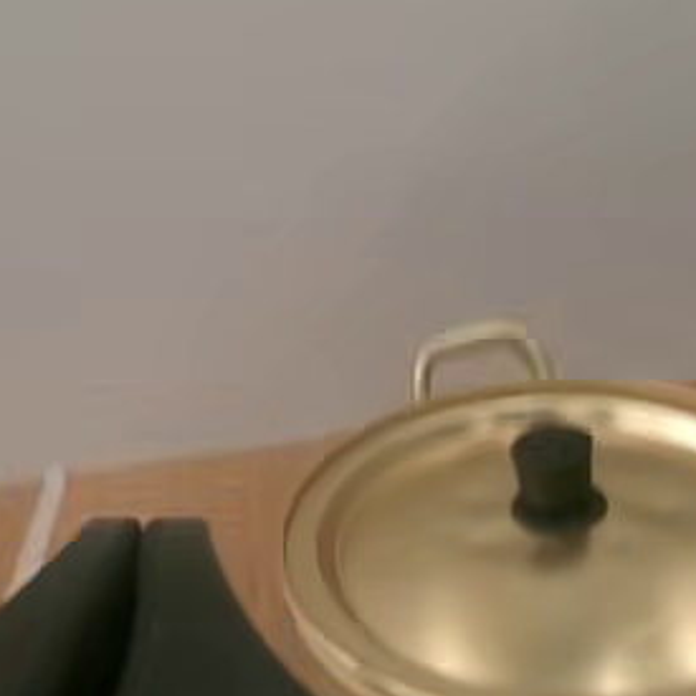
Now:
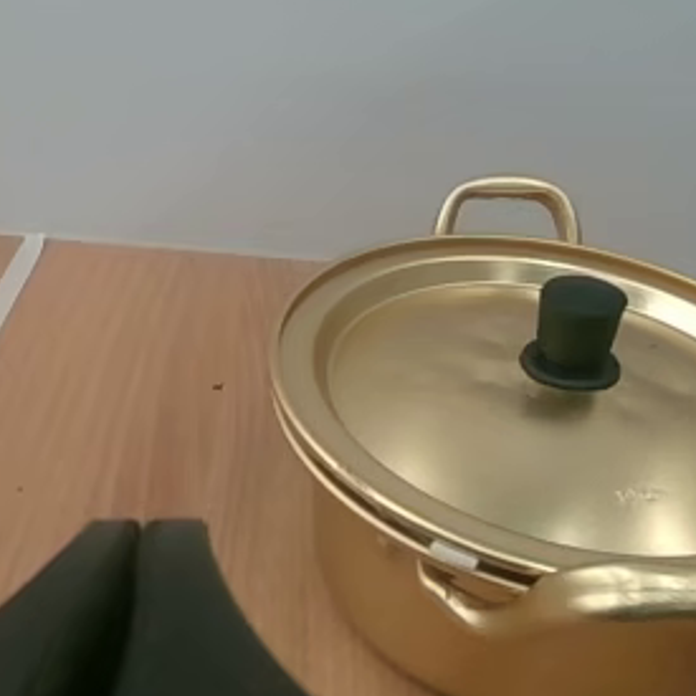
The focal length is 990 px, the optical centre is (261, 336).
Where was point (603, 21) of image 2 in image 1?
[523, 161]
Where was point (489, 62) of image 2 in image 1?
[431, 221]
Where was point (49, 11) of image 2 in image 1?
[22, 275]
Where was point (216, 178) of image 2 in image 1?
[209, 384]
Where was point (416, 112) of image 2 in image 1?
[377, 281]
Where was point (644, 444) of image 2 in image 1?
[644, 571]
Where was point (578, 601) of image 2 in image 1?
out of view
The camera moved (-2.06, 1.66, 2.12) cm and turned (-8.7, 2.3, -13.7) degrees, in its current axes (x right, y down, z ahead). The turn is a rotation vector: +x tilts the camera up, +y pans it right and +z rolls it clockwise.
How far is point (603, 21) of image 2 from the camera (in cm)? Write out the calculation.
In image 1: (523, 161)
Lens distortion: small
Without the rotation = (523, 161) rotated by (8.7, -2.3, 13.7) degrees = (542, 70)
Shift in x = 542 - 603 = -61 px
Pixels from centre = 542 - 261 = 281 px
Depth = (focal length · move right - pixels from centre · move ahead) / shift = (990 · (-2.06) - 281 · 2.12) / (-61) = (-2039.4 - 595.72) / (-61) = -2635.12 / (-61) = 43.2 cm
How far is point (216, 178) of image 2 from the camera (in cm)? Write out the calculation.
In image 1: (209, 384)
Lens distortion: small
Without the rotation = (209, 384) rotated by (8.7, -2.3, 13.7) degrees = (177, 216)
Shift in x = 177 - 216 = -39 px
Pixels from centre = 177 - 261 = -84 px
Depth = (focal length · move right - pixels from centre · move ahead) / shift = (990 · (-2.06) - (-84) · 2.12) / (-39) = (-2039.4 - (-178.08)) / (-39) = -1861.32 / (-39) = 47.7 cm
